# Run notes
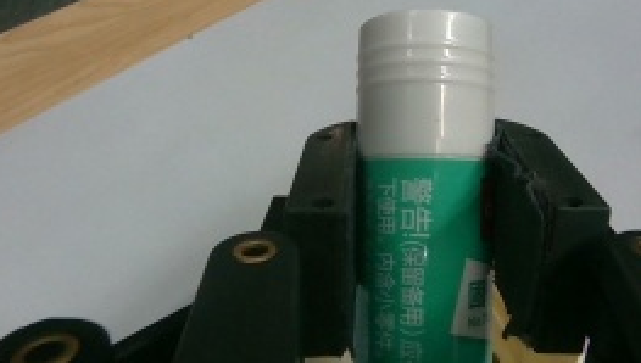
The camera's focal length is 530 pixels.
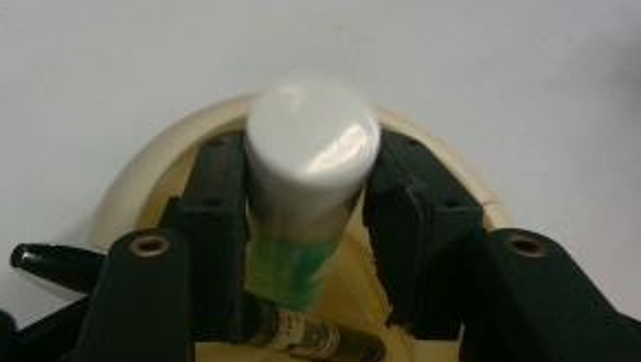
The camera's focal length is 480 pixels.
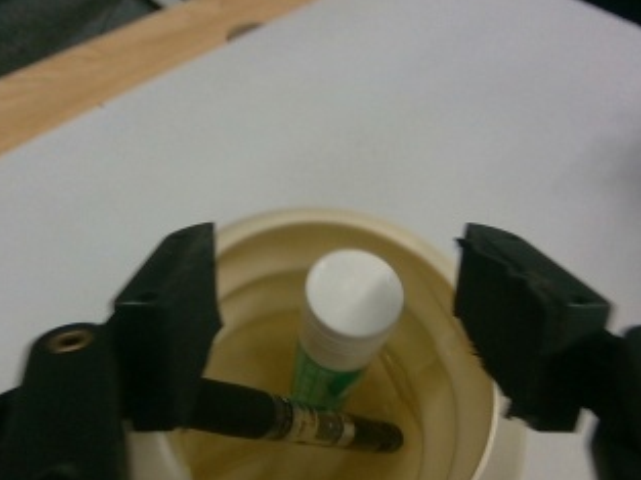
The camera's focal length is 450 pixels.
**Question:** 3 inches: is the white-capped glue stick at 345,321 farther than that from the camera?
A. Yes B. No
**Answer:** A

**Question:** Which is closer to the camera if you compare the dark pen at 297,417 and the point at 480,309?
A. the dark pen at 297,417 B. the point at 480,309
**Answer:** B

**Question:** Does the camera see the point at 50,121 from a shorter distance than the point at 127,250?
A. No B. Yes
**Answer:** A

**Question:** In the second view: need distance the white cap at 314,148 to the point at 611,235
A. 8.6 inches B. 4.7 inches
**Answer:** A

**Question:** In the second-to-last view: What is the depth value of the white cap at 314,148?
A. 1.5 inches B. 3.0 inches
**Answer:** B

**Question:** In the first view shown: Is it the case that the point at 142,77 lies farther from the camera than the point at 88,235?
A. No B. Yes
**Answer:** B

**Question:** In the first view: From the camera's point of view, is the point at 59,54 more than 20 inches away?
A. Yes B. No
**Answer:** B

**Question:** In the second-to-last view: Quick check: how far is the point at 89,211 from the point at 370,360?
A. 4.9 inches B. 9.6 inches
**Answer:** A

